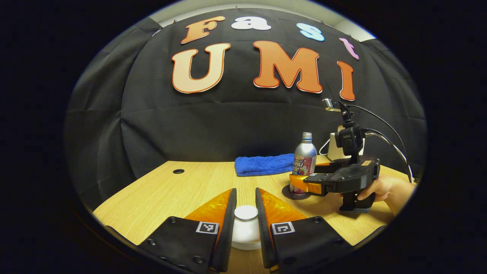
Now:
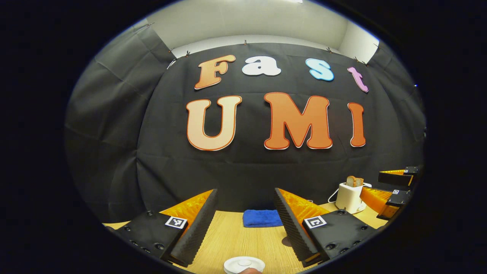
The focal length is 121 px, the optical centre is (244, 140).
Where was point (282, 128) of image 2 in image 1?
[272, 69]
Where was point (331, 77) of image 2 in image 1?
[321, 39]
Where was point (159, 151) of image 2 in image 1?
[144, 105]
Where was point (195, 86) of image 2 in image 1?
[182, 41]
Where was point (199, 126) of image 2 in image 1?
[185, 72]
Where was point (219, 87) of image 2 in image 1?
[207, 39]
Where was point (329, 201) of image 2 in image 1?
[321, 152]
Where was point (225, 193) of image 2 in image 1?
[214, 139]
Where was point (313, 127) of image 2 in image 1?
[303, 72]
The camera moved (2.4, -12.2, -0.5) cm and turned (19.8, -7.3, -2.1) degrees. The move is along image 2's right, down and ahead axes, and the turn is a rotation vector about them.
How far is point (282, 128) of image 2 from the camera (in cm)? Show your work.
Match in image 1: (272, 69)
Lens distortion: too large to triangulate
Depth by eye ≈ 54.6 cm
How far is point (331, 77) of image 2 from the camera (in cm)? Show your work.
Match in image 1: (321, 39)
Lens distortion: too large to triangulate
Depth by eye ≈ 56.7 cm
